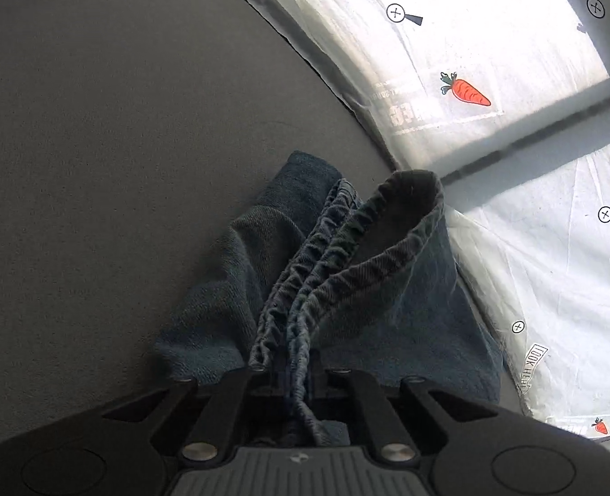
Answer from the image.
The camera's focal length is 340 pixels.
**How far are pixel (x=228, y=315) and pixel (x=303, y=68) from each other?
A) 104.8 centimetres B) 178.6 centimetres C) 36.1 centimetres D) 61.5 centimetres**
C

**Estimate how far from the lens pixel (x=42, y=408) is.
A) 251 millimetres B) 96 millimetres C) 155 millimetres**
B

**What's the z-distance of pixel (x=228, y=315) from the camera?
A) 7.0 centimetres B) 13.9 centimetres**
B

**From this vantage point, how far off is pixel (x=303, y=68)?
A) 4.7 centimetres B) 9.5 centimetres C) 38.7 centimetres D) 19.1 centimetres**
C

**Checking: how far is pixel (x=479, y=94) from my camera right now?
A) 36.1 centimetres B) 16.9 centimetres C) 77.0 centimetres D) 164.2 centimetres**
A

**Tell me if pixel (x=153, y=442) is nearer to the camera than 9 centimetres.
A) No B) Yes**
B

